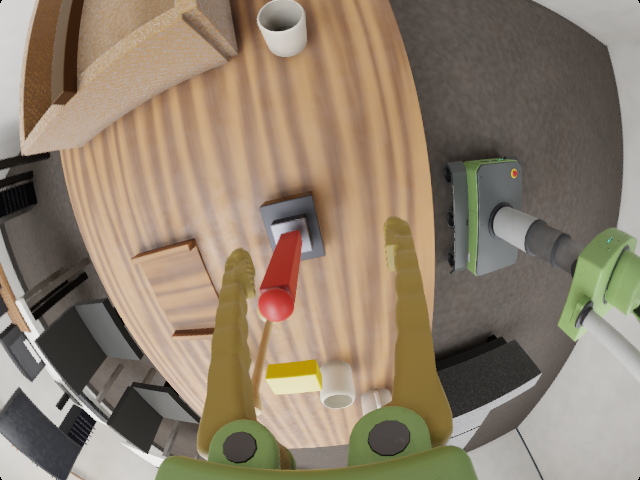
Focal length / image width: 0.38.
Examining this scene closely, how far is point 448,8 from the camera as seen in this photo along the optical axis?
76.1 cm

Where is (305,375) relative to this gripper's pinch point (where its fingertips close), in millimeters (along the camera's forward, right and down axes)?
(20, -11, 117)

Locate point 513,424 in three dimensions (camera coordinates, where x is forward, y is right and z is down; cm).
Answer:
(283.8, 417.7, 398.2)

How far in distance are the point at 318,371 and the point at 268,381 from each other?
0.05m

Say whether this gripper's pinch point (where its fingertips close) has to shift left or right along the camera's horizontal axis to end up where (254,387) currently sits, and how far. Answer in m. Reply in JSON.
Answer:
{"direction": "left", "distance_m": 0.097}

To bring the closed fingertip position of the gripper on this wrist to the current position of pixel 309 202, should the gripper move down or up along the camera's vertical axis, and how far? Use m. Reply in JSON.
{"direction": "up", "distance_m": 0.066}

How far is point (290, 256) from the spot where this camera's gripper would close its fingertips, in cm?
10.7

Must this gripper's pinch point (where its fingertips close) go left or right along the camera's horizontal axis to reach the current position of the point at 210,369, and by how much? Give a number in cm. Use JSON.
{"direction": "left", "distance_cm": 3.6}

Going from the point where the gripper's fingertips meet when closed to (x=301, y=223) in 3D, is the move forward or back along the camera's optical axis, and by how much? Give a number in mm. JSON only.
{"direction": "forward", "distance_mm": 189}

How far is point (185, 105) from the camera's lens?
35.2cm

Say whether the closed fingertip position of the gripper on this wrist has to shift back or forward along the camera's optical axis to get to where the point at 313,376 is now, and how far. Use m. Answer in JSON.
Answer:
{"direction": "forward", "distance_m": 0.020}

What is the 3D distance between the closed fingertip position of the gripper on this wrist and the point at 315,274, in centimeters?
31.2

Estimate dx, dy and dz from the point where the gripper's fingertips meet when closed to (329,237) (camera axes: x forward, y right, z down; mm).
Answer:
(278, 20, -10)

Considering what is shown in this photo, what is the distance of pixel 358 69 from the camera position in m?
0.34

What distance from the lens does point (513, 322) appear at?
5.111 ft

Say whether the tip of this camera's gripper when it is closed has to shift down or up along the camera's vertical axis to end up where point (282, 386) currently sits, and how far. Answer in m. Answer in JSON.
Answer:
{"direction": "down", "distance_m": 0.135}

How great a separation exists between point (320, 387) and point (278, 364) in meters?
0.05

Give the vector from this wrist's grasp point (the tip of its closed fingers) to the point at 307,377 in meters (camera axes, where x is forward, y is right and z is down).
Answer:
(0.021, -0.009, 0.120)

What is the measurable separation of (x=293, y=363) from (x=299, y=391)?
3.1cm

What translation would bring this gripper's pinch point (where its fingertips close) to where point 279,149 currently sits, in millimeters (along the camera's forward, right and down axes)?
(219, -68, -162)
